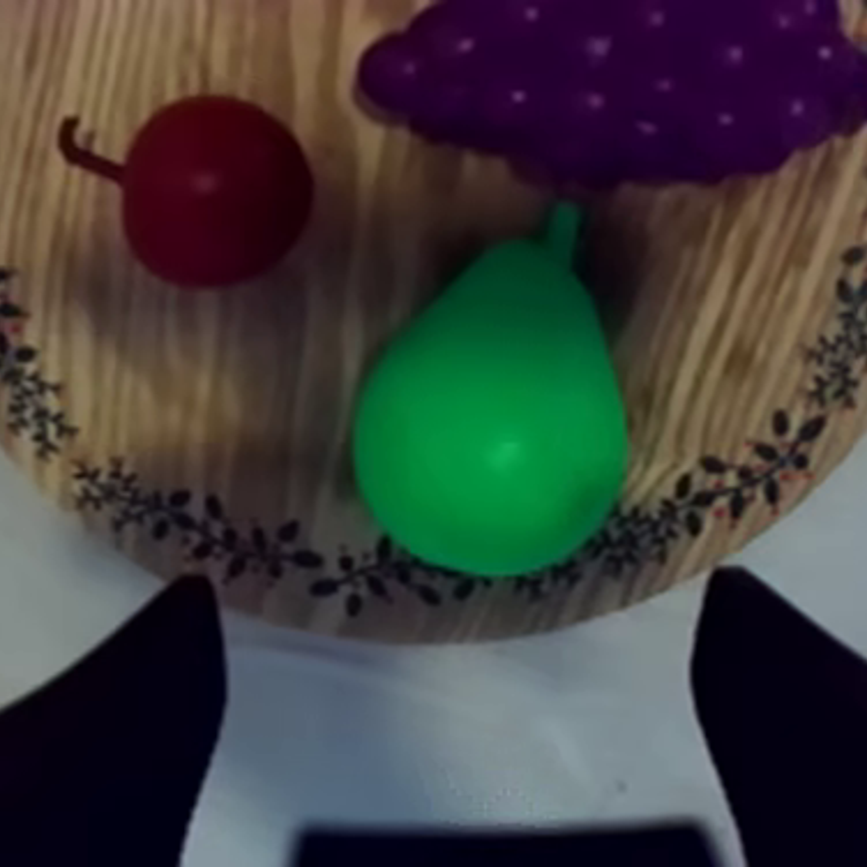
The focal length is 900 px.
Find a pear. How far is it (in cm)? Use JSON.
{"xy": [496, 423], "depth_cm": 20.6}
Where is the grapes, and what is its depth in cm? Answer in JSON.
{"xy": [642, 84], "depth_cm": 19.1}
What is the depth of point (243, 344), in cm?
25.9
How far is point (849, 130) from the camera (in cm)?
22.6
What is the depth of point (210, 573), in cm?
27.4
